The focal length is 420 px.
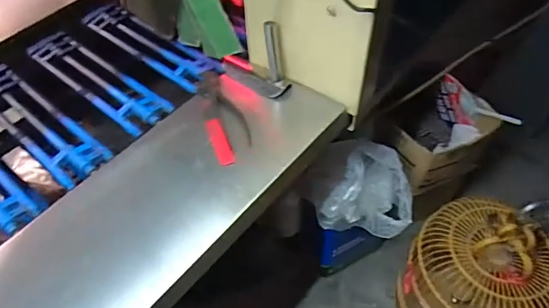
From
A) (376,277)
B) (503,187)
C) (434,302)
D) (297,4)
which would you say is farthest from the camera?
(503,187)

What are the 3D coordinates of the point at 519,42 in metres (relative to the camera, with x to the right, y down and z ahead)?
(0.902, -0.412, 1.573)

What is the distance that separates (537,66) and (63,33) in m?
1.562

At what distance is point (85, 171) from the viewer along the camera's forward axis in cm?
69.2

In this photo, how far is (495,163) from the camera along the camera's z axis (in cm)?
171.4

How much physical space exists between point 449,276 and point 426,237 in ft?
0.383

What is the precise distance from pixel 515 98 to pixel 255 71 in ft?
4.204

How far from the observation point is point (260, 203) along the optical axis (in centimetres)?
61.9

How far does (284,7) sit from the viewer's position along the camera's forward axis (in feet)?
2.149

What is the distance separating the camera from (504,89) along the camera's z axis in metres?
1.659

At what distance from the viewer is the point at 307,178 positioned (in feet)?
3.160

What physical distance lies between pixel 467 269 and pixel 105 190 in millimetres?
763

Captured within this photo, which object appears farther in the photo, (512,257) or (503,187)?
(503,187)

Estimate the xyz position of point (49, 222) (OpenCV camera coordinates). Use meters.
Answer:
(-0.312, 0.096, 0.572)

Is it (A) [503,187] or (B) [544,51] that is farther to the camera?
(A) [503,187]

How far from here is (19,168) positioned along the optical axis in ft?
4.261

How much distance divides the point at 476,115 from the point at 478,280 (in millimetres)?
471

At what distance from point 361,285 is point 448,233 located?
361 millimetres

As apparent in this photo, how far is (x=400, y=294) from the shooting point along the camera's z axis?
1.181 m

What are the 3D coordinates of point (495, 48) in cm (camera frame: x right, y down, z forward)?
(85.1, -40.7, 164.2)

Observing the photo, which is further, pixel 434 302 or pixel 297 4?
pixel 434 302

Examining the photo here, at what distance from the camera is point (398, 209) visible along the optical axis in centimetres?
97.0

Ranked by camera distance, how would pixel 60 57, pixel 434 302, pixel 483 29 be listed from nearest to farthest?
pixel 60 57
pixel 434 302
pixel 483 29
